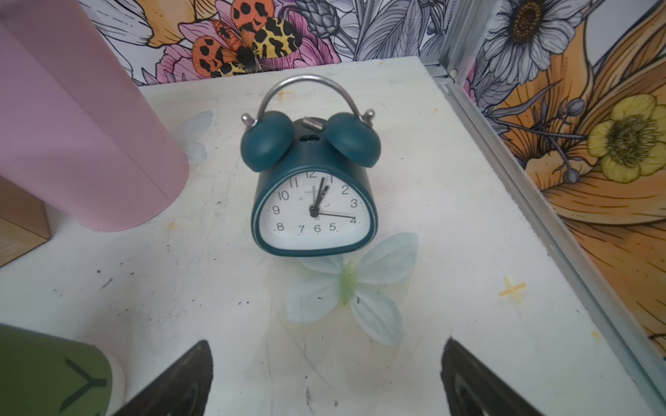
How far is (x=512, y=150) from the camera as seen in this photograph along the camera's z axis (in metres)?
0.308

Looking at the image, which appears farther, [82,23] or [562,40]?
[562,40]

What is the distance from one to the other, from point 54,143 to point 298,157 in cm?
14.5

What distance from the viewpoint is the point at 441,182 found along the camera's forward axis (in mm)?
226

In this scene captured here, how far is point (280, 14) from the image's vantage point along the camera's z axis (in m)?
0.299

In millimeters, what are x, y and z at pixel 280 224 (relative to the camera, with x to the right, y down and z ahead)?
(-31, 3, 158)

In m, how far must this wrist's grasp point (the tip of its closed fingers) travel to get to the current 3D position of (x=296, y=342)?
0.075

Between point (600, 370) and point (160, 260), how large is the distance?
322 millimetres

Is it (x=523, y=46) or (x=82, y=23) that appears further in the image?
(x=523, y=46)

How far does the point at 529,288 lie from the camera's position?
0.176 metres

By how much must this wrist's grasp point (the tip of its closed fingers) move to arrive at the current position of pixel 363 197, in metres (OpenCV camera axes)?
(0.023, -0.063, 0.047)

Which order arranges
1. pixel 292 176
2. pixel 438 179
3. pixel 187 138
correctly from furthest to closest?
pixel 187 138 → pixel 438 179 → pixel 292 176

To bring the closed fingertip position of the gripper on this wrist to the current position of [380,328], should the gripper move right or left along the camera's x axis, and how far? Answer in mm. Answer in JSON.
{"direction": "right", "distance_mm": 39}

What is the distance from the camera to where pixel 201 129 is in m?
0.268

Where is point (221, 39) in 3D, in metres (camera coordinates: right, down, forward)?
(-0.140, -0.225, 0.310)

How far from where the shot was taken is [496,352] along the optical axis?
0.156 m

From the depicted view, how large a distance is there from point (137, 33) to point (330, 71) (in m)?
0.243

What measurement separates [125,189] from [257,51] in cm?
25.5

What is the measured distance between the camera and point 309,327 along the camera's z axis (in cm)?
16.5

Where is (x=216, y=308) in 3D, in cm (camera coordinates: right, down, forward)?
(-8.1, 6.1, 17.2)

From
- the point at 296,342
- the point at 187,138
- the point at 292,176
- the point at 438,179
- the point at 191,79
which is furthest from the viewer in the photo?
the point at 191,79

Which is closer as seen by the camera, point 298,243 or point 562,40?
point 298,243

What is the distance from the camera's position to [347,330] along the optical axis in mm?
164

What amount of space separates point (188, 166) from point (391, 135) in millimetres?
218

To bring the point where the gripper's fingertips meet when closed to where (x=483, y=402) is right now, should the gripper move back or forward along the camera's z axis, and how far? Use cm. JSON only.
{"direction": "back", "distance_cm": 2.7}

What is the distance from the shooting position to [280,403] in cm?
14.4
